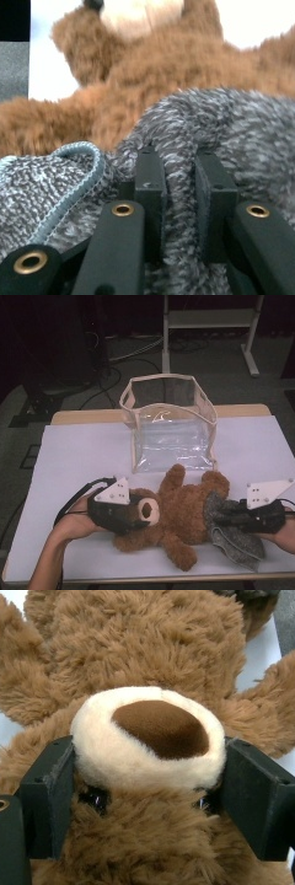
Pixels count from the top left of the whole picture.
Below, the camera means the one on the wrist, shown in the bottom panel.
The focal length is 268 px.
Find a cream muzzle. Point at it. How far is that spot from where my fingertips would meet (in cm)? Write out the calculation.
Where the fingertips would meet: pixel (147, 755), depth ≈ 11.4 cm
Cream muzzle: pixel (108, 757), depth ≈ 8.8 cm
Ahead = object depth - fingertip depth = 8.8 - 11.4 = -2.6 cm
Right of the fingertips ≈ -1.5 cm
Down from the fingertips ≈ -0.1 cm
Total distance = sqrt(ahead^2 + right^2 + down^2) = sqrt((-2.6)^2 + (-1.5)^2 + (-0.1)^2) = 3.0 cm
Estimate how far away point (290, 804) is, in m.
0.068
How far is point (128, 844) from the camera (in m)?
0.083
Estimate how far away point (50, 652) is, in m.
0.166
